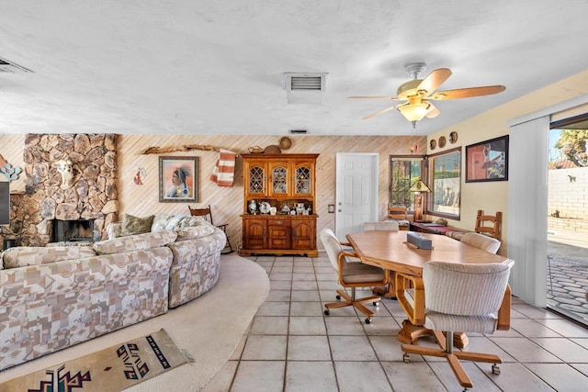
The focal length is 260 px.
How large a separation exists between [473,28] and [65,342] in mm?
3908

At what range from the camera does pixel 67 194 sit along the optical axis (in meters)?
5.19

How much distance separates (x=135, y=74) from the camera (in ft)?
8.42

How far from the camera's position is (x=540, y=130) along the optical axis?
282 centimetres

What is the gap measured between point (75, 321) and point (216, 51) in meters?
2.52

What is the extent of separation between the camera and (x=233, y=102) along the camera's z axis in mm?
3373

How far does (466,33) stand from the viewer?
1.84 meters

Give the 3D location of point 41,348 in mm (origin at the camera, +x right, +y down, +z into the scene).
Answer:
(-1944, 1175, 1983)

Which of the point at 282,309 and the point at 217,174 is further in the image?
the point at 217,174

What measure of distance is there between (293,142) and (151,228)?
3.16 metres

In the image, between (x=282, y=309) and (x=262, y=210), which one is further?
(x=262, y=210)

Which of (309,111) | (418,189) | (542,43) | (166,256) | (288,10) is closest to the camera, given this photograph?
(288,10)

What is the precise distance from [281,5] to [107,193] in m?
5.47

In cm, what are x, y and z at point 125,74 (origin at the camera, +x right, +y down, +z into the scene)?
(-168, -121, 256)

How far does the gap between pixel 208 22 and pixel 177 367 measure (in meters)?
2.45

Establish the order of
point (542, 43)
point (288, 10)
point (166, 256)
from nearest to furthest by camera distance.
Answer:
point (288, 10) < point (542, 43) < point (166, 256)

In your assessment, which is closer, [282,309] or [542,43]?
[542,43]

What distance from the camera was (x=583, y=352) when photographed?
2.11 m

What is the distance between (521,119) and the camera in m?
3.02

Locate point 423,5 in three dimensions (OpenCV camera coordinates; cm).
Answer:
(79, -117, 158)

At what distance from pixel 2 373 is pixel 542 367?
154 inches

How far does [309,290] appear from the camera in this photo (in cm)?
333

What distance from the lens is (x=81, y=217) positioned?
522cm
